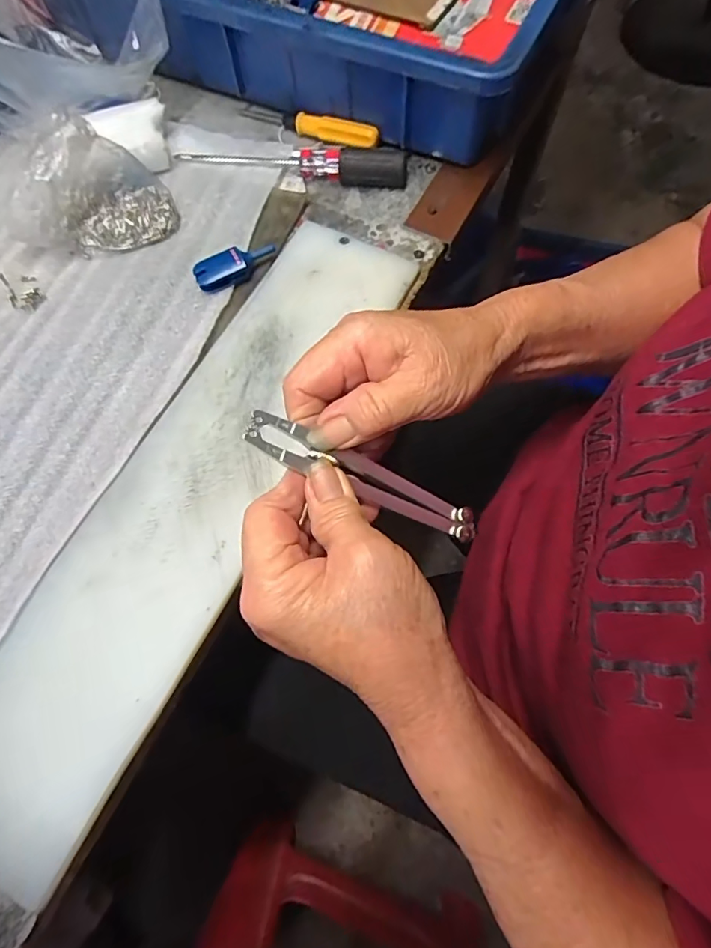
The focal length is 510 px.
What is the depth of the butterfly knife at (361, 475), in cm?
22.7
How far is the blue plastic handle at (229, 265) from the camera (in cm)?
34.9
